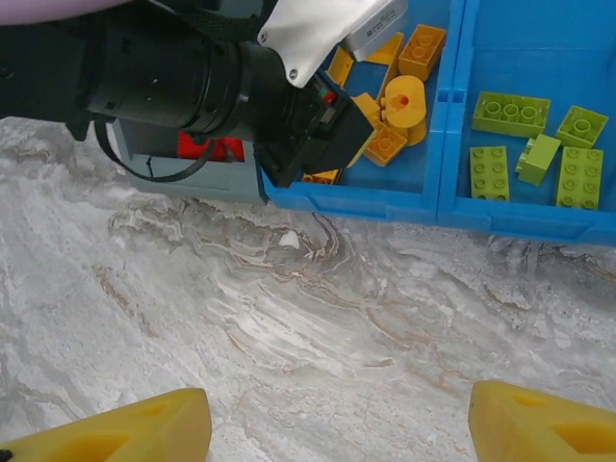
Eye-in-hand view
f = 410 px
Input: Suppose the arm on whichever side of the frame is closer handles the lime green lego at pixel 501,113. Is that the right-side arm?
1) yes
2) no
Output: 1)
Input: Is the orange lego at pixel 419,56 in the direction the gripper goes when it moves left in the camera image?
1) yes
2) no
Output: 2)
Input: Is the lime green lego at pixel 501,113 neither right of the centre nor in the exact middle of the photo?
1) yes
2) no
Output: 2)
